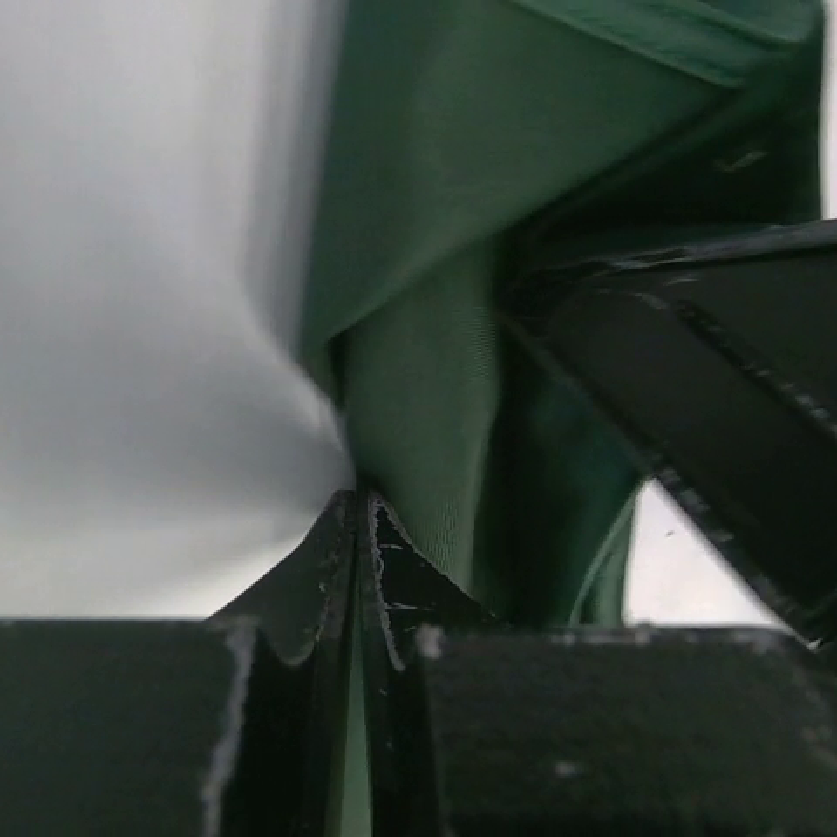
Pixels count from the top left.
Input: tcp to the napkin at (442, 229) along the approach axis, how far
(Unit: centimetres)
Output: 2.3 centimetres
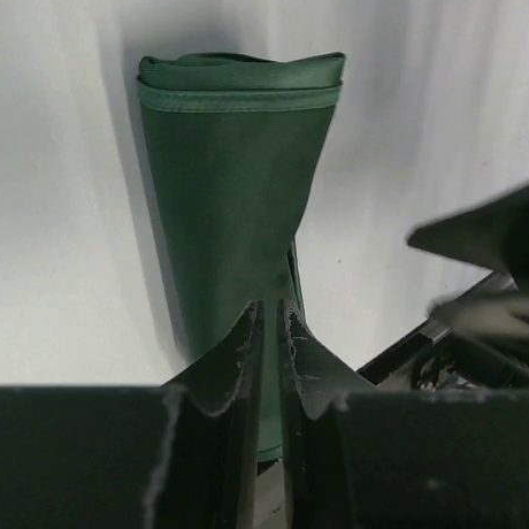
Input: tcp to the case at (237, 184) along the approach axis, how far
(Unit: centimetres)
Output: 5.6 centimetres
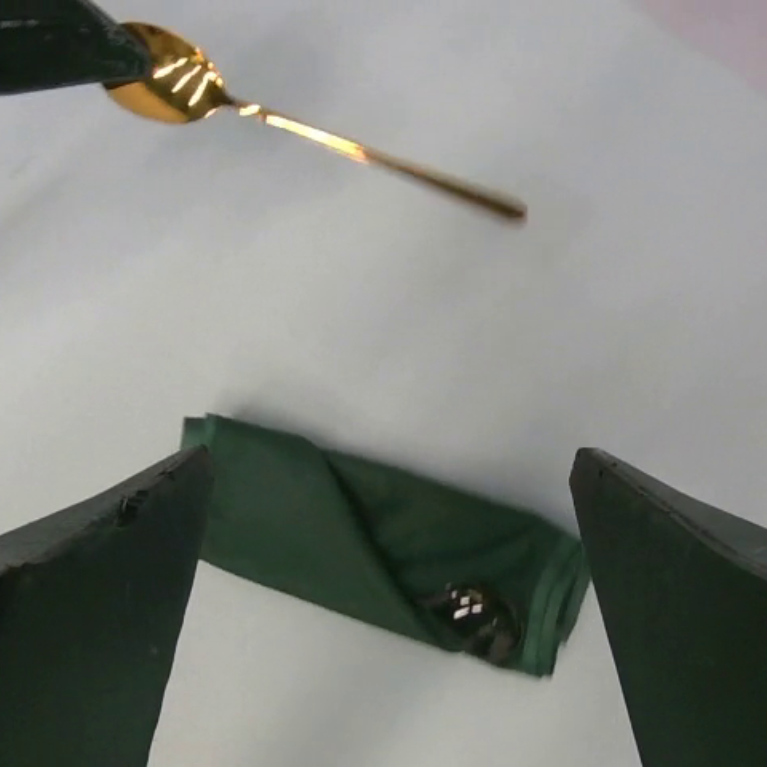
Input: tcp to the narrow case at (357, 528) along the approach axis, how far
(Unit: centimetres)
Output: 9.1 centimetres
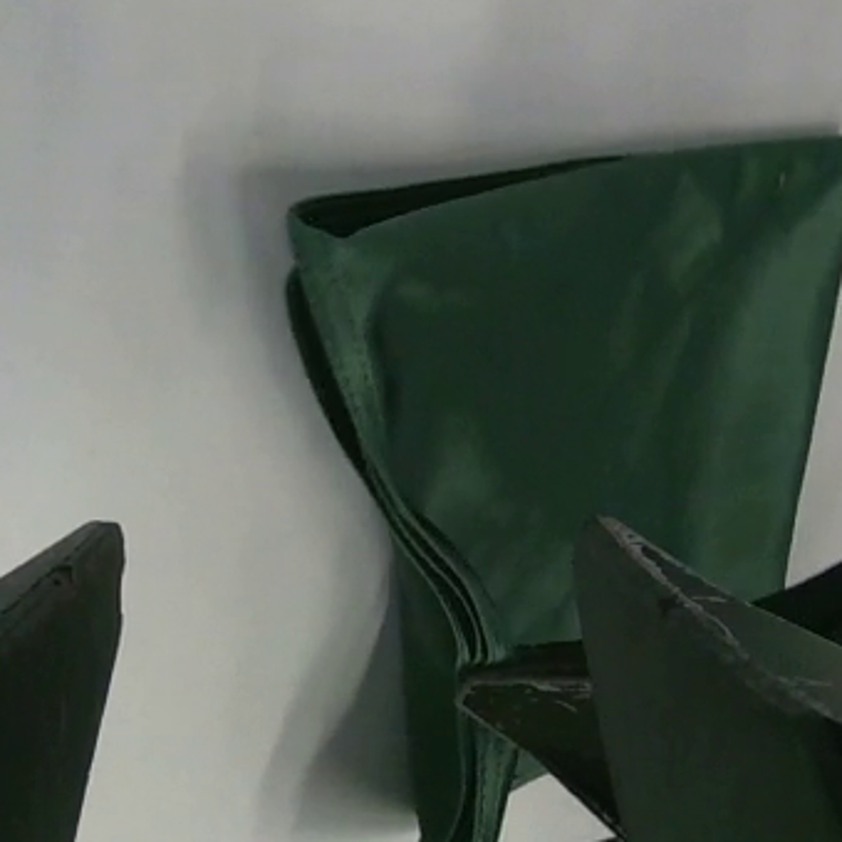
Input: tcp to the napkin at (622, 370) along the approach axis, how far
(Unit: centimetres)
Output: 13.3 centimetres
